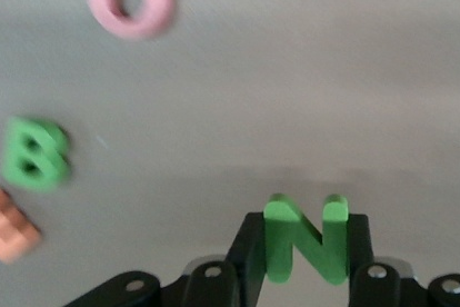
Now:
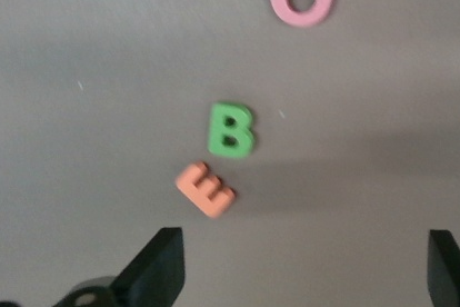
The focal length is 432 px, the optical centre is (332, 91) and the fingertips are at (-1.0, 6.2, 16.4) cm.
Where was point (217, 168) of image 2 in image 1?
[18, 199]
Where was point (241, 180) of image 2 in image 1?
[48, 217]
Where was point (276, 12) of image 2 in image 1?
[94, 15]
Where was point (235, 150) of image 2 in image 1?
[37, 178]
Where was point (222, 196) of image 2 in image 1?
[18, 236]
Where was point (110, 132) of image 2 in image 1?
out of view
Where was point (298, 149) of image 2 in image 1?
[119, 187]
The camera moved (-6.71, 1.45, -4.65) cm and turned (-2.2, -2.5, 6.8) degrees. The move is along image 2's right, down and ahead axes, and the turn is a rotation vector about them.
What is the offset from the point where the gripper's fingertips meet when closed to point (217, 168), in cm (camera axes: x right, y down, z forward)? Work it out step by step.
In image 1: (18, 199)
Lens distortion: small
Without the rotation = (18, 199) rotated by (2.2, 2.5, -6.8) degrees = (62, 212)
Parallax in x = 62 - 217 = -155 px
Pixels from centre = 62 - 332 = -270 px
Depth = (focal length × move right - pixels from centre × move ahead) / parallax = (432 × (-6.71) - (-270) × (-4.65)) / (-155) = (-2898.72 - 1255.5) / (-155) = -4154.22 / (-155) = 26.8 cm
Right of the camera = (x - centre x) × depth / focal length = (217 - 332) × 26.8 / 432 = -7.1 cm
Down from the camera = (y - centre y) × depth / focal length = (168 - 91) × 26.8 / 432 = 4.8 cm
From the fingertips = (right, down, depth) - fingertips = (-7.1, 4.8, 26.8) - (-1.0, 6.2, 16.4) = (-6.1, -1.4, 10.4) cm
If I closed now, would that point be between the fingertips? no
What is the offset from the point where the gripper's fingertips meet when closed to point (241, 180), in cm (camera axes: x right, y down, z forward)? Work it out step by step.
In image 1: (48, 217)
Lens distortion: small
Without the rotation = (48, 217) rotated by (2.2, 2.5, -6.8) degrees = (92, 226)
Parallax in x = 92 - 241 = -149 px
Pixels from centre = 92 - 332 = -240 px
Depth = (focal length × move right - pixels from centre × move ahead) / parallax = (432 × (-6.71) - (-240) × (-4.65)) / (-149) = (-2898.72 - 1116) / (-149) = -4014.72 / (-149) = 26.9 cm
Right of the camera = (x - centre x) × depth / focal length = (241 - 332) × 26.9 / 432 = -5.7 cm
Down from the camera = (y - centre y) × depth / focal length = (180 - 91) × 26.9 / 432 = 5.5 cm
From the fingertips = (right, down, depth) - fingertips = (-5.7, 5.5, 26.9) - (-1.0, 6.2, 16.4) = (-4.7, -0.7, 10.5) cm
If I closed now, would that point be between the fingertips? no
